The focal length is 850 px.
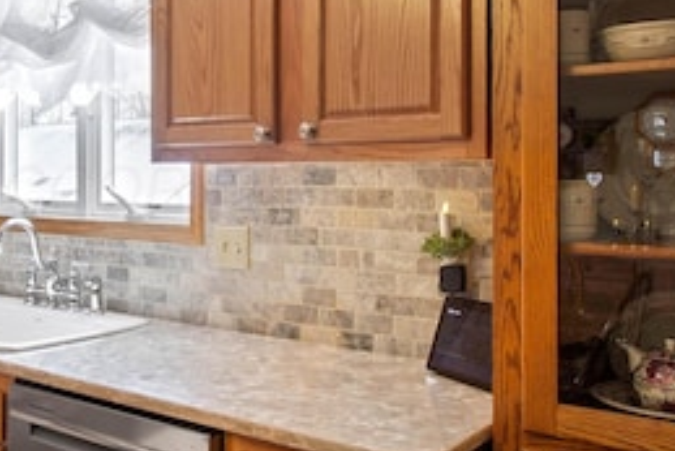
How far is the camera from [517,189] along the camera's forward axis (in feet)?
5.10

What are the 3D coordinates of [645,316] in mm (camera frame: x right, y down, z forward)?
(499, 150, 1566)

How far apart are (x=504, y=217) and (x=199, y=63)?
836 mm

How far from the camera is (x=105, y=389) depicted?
173cm

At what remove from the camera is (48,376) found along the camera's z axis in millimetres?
1810

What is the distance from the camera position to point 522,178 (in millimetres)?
1552

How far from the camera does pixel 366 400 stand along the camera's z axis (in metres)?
1.74

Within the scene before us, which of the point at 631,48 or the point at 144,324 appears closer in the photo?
the point at 631,48

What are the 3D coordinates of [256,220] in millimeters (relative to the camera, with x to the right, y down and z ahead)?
(-228, -14, 2323)

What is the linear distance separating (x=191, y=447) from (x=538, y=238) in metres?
0.73

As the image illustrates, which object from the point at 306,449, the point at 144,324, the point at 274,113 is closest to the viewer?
the point at 306,449

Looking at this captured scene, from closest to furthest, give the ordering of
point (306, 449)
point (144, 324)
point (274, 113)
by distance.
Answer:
1. point (306, 449)
2. point (274, 113)
3. point (144, 324)

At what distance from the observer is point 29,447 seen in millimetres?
1851

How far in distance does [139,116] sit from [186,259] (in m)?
0.50

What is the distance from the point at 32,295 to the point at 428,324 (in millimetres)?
1322

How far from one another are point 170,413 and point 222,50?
841 millimetres

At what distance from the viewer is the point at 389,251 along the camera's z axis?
2.13 m

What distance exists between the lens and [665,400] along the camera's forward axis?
1522mm

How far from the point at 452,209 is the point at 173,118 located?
2.27ft

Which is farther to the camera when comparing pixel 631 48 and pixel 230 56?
pixel 230 56

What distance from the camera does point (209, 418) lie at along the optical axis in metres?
1.60

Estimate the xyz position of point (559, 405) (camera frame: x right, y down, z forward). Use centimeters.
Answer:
(36, 30, 155)

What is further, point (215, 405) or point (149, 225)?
point (149, 225)
